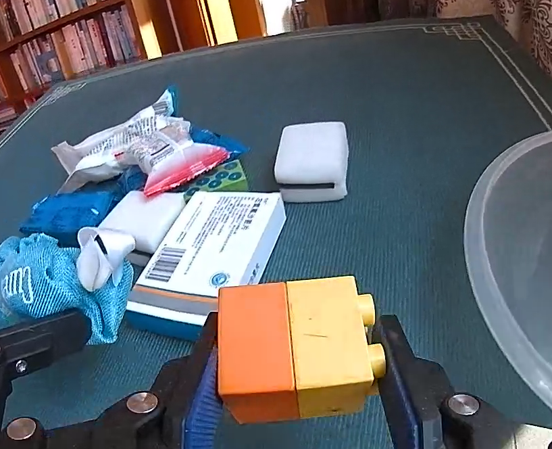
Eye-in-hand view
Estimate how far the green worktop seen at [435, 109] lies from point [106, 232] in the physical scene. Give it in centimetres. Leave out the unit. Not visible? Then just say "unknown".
29.1
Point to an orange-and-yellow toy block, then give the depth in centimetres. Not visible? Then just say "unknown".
[296, 347], 10.2 centimetres
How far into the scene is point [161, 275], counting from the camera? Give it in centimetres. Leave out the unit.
22.7
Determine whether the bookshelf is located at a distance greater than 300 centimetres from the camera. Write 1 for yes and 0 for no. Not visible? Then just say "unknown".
0.
